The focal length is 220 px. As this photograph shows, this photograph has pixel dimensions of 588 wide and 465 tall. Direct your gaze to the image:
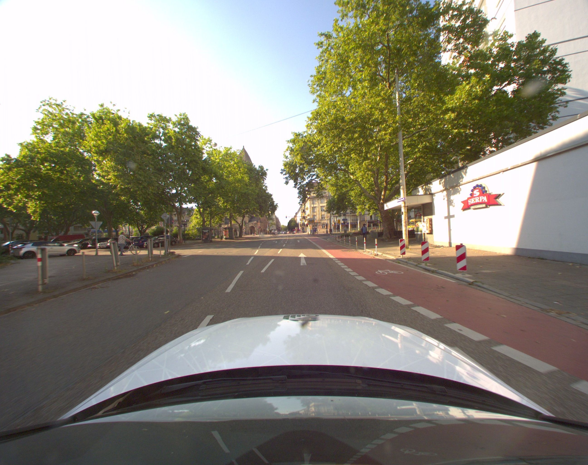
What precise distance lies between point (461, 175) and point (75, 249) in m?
31.5

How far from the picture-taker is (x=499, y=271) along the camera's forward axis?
21.8 feet

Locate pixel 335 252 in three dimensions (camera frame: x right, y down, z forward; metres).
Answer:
(2.45, 1.35, 14.31)

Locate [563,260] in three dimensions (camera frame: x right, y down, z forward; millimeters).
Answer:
(8700, 958, 7207)

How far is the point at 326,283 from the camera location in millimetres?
6150

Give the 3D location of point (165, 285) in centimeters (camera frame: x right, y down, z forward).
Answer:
(-380, 155, 631)

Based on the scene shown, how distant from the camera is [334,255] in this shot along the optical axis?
40.7ft

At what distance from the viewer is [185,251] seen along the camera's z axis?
1870 centimetres

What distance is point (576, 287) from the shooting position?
4.87 m

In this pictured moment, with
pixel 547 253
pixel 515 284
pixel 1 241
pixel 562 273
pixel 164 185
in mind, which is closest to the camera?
pixel 515 284

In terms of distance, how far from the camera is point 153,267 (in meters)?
10.3

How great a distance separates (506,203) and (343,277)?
8244mm

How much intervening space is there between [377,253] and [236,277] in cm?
882

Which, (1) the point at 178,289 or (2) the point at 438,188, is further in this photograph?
(2) the point at 438,188

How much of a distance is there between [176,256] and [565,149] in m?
18.8

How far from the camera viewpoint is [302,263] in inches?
391

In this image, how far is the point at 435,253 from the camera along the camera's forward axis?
434 inches

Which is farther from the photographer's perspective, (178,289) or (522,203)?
(522,203)

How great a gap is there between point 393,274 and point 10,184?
45178mm

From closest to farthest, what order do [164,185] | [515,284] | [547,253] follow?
[515,284]
[547,253]
[164,185]

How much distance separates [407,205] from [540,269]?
1134cm

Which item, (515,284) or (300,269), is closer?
(515,284)

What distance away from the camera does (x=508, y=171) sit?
9.11 meters
